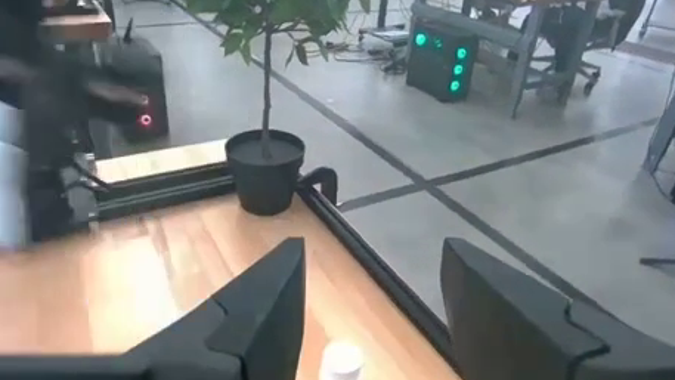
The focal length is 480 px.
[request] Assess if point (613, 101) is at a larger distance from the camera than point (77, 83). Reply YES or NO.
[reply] YES
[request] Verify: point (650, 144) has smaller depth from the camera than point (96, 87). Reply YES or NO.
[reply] NO
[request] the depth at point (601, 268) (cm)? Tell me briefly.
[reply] The camera is separated from point (601, 268) by 210 centimetres.
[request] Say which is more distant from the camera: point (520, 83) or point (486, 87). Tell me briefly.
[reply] When point (520, 83) and point (486, 87) are compared by camera distance, the farther is point (486, 87).
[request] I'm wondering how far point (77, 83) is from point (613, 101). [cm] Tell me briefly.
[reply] As the crow flies, point (613, 101) to point (77, 83) is 444 centimetres.
